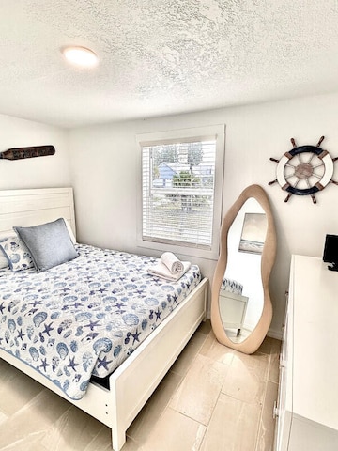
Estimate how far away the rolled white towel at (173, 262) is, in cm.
231.2
